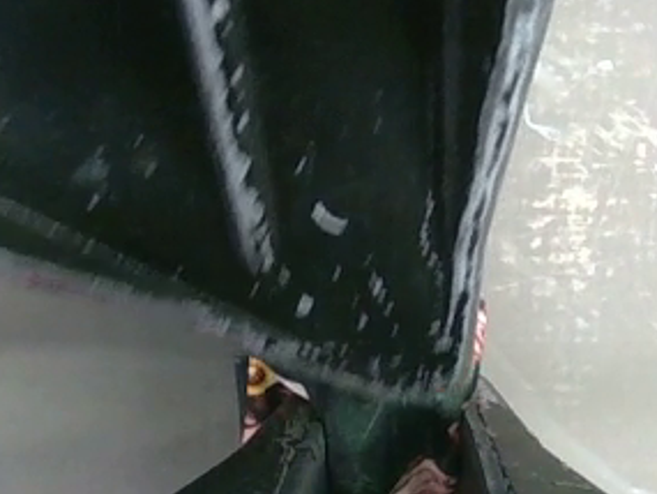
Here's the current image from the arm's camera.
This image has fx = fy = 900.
(1) Can you tell how far the spot at pixel (x=452, y=234) is from the camera? A rough figure will do.
Solution: 10 centimetres
(2) Can you tell how far the spot at pixel (x=531, y=123) is from the camera? A rough figure will do.
Solution: 15 centimetres
(3) Can you tell how far the spot at pixel (x=618, y=135) is from the camera? A rough figure will do.
Solution: 15 centimetres
